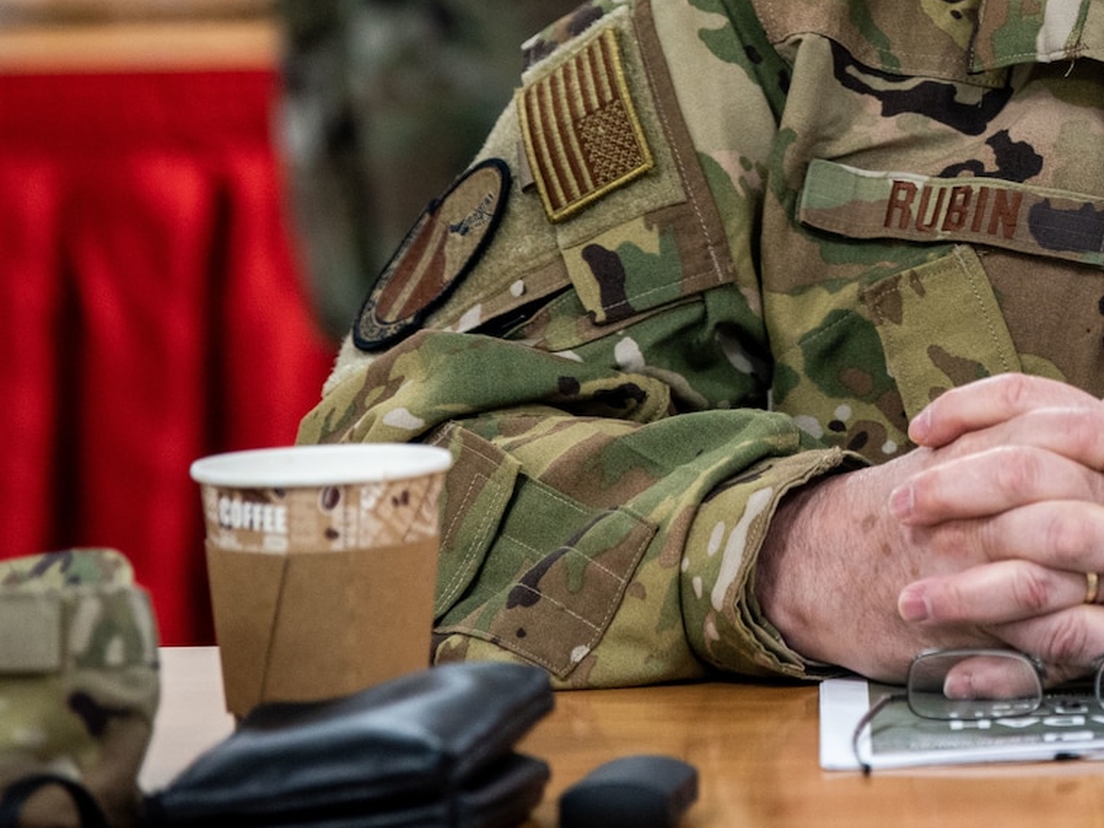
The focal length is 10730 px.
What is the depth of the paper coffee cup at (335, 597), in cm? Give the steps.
Opposite edges: (320, 444), (320, 699)
Real size ≈ 8.4 cm
Size in the image = 699 − 444 = 255 px
Distance = focal length × real size / size in the image = 10730 × 8.4 / 255 = 353.5 cm
